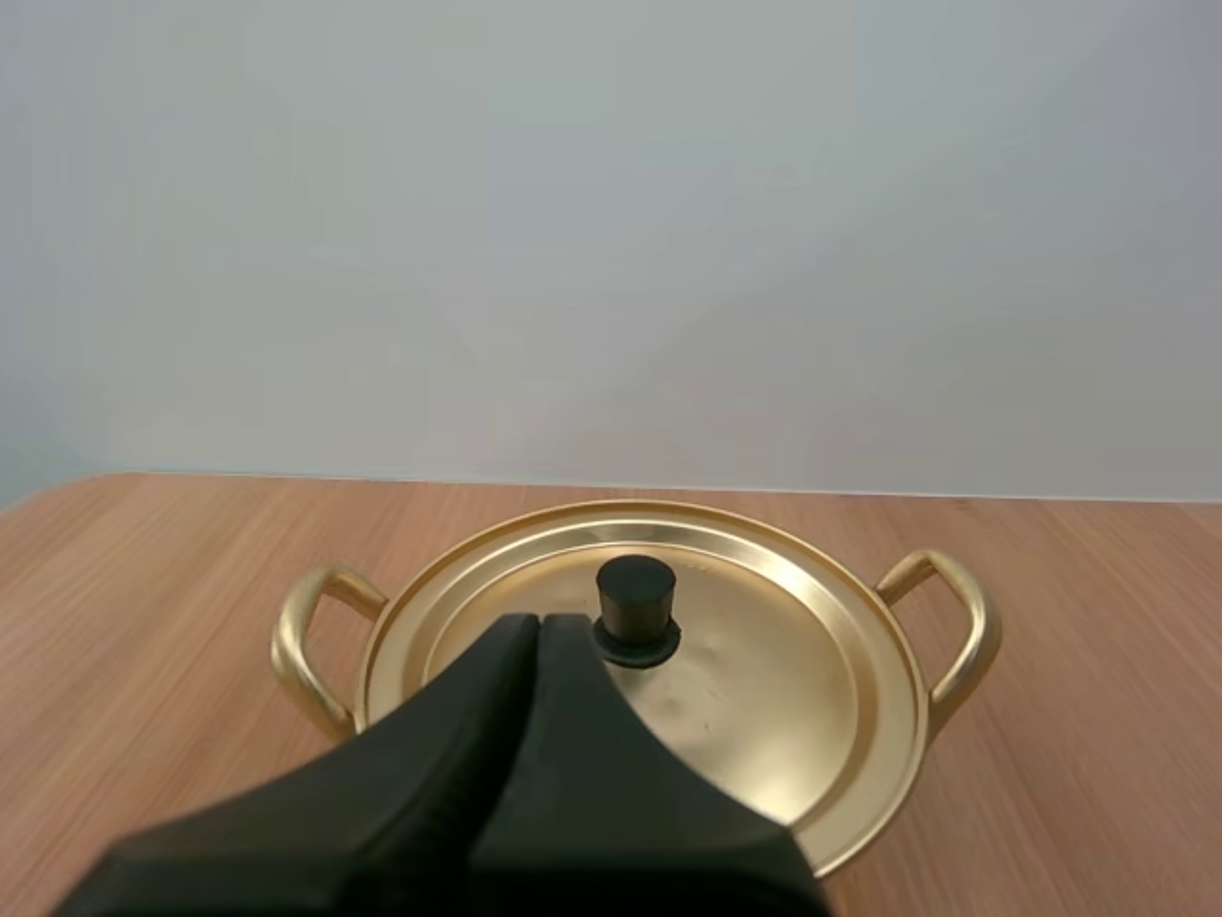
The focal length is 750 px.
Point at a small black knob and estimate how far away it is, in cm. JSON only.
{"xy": [634, 631], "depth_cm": 21.8}
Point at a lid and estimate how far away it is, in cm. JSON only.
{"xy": [787, 696], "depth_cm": 21.8}
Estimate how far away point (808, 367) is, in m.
0.41
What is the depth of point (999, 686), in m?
0.31
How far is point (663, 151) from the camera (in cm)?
35.6
